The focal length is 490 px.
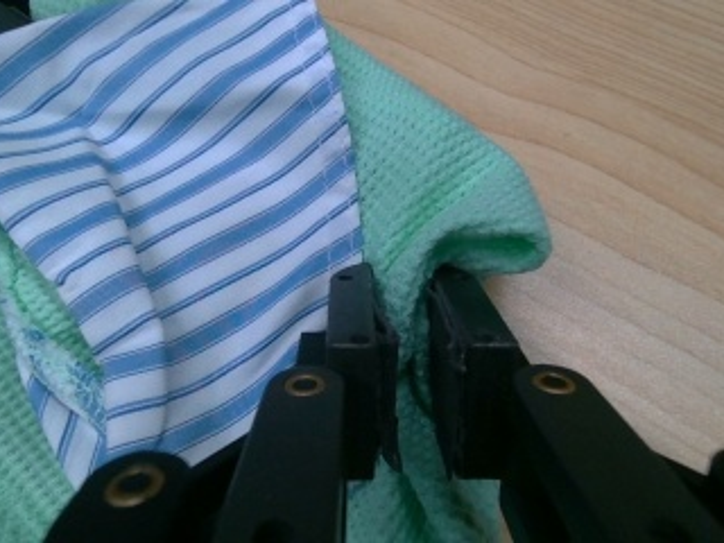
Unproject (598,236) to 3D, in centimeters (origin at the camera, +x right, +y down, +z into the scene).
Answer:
(5.8, -0.9, 12.1)

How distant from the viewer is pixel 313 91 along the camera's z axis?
0.11 meters

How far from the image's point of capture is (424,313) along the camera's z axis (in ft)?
0.30

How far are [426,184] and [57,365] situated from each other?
0.254 ft

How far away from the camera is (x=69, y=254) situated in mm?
93

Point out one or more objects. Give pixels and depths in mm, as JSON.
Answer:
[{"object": "striped cloth", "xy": [173, 191], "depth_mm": 109}]

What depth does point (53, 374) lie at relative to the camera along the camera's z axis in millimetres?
90

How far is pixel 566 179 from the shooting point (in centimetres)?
12.8

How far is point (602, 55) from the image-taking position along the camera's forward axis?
0.14 metres

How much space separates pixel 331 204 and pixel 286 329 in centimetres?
2.8

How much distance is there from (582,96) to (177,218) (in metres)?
0.11

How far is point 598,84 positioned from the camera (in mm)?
139

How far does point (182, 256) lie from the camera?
0.333 feet

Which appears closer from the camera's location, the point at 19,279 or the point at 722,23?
the point at 19,279

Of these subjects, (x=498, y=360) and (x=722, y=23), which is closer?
(x=498, y=360)

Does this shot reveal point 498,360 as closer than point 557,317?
Yes

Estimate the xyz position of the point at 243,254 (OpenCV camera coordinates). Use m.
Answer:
(-0.025, -0.004, 0.103)
